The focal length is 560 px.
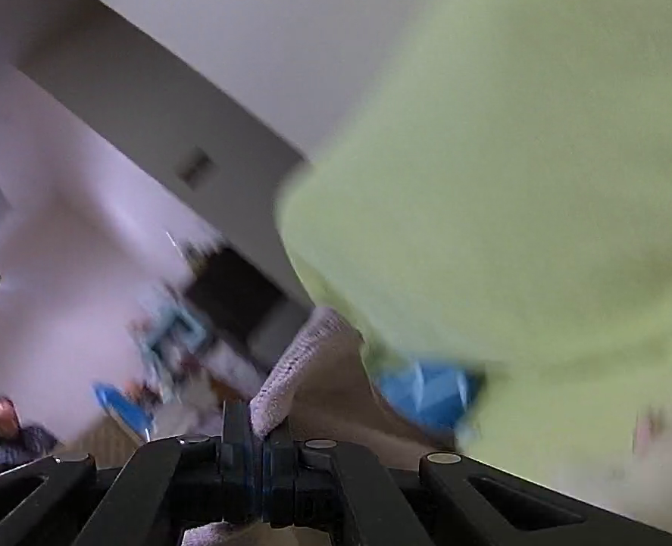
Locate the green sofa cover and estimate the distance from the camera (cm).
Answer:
(600, 114), 49.0 cm

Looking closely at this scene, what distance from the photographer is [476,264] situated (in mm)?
782

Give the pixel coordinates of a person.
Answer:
(5, 424)

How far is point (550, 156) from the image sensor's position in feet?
1.871

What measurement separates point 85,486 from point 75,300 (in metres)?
3.946

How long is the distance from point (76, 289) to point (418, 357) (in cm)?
319.4

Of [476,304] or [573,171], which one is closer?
[573,171]

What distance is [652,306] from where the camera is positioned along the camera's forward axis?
1.950ft

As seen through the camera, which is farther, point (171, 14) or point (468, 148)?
point (171, 14)

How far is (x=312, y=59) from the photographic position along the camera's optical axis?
1.183 meters

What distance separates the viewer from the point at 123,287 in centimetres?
370.1

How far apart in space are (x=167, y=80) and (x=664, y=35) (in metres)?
2.437

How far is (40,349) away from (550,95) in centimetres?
380.5

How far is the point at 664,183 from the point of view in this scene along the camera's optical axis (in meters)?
0.486

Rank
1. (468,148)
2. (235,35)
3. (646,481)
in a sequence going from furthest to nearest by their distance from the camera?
1. (235,35)
2. (468,148)
3. (646,481)

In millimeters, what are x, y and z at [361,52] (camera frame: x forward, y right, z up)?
(1070, 60, 440)

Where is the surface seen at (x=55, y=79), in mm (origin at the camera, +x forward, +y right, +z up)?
(2345, -1314, 950)

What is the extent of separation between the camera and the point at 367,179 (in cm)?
84.5

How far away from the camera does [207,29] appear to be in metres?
1.329
